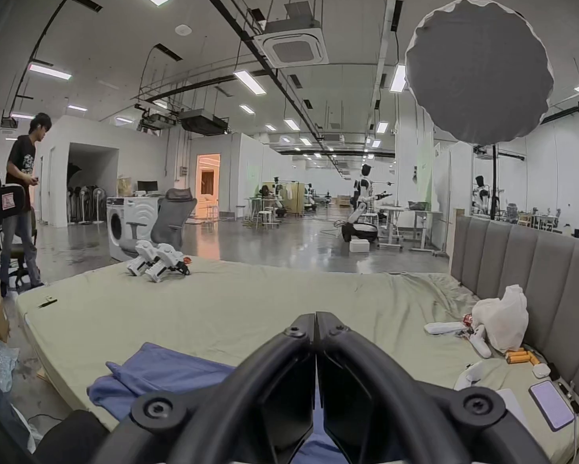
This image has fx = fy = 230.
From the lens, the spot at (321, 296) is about 0.93 m away.
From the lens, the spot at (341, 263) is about 3.06 m away.
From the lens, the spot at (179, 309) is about 0.76 m away.
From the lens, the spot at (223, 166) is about 7.35 m away.
